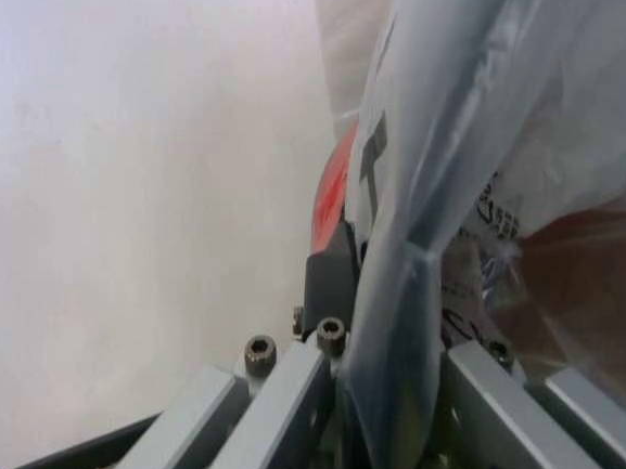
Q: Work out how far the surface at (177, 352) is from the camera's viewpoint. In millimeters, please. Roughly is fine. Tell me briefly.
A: I'd estimate 526 mm.
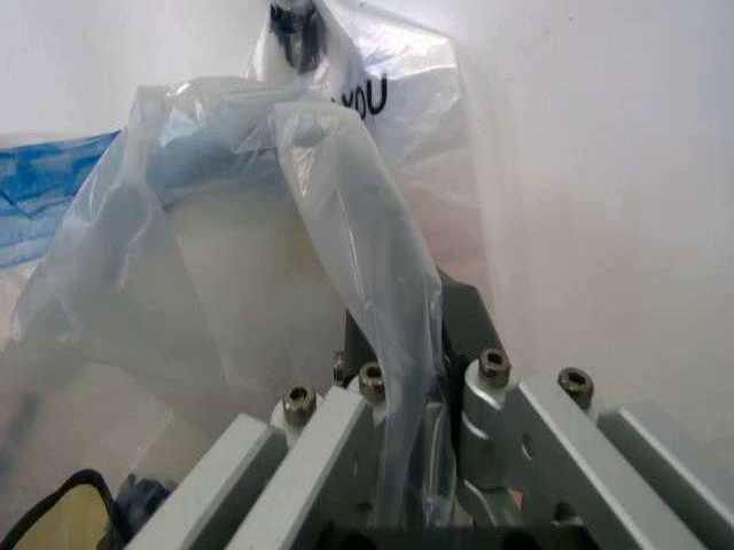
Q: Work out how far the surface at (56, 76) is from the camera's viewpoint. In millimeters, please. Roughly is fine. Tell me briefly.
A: I'd estimate 493 mm.
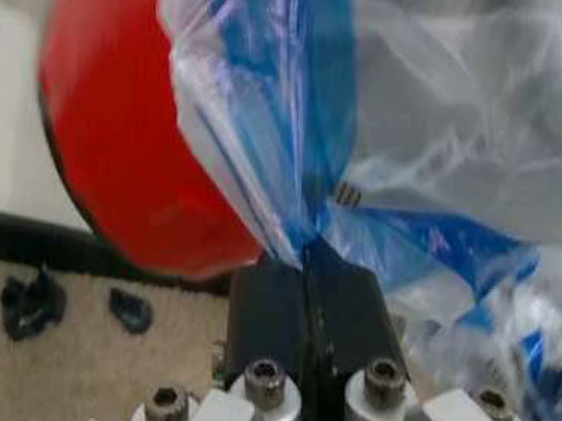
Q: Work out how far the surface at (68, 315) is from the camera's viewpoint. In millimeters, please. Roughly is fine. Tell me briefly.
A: I'd estimate 544 mm.
